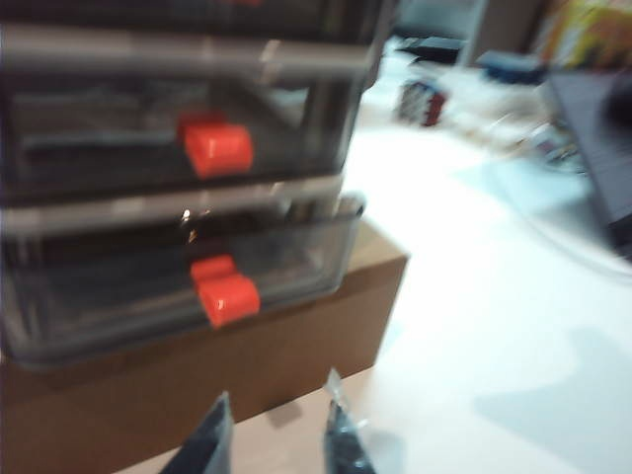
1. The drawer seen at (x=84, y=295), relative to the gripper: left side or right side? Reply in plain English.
With the gripper as reference, the drawer seen at (x=84, y=295) sits to the left.
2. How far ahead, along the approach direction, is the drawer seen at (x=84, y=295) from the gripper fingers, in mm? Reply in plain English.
The gripper's remaining advance to be level with the drawer seen at (x=84, y=295) is 59 millimeters.
